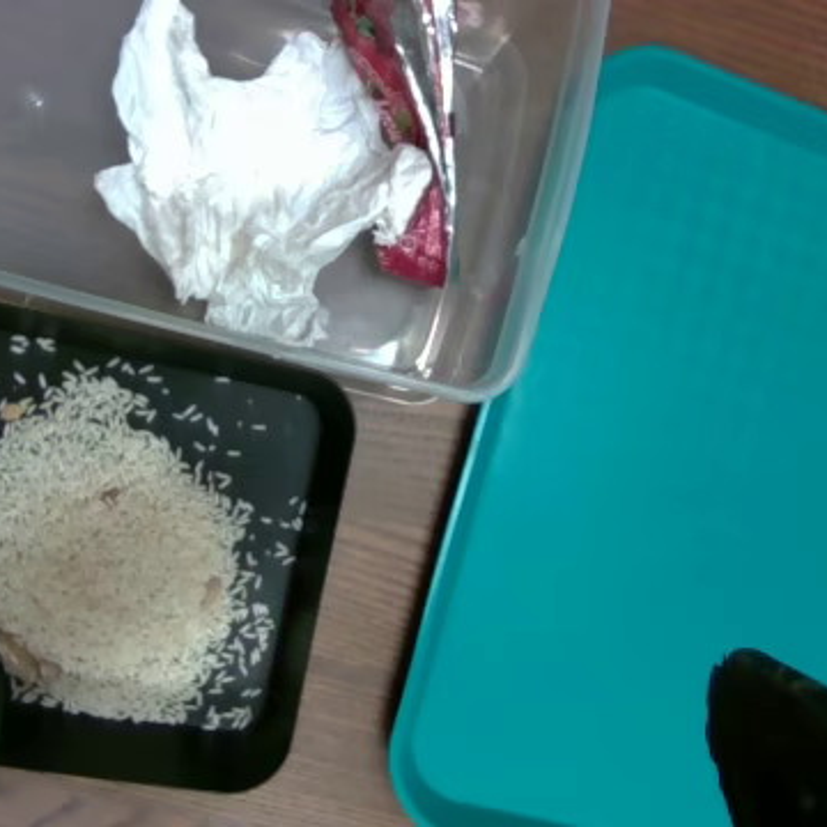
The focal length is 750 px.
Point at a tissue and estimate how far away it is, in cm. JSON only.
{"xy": [267, 175], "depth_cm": 32.9}
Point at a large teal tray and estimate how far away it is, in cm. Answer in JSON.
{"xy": [701, 444], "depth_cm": 39.9}
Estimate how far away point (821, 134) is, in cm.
40.2
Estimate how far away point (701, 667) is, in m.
0.400
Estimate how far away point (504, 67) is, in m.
0.370
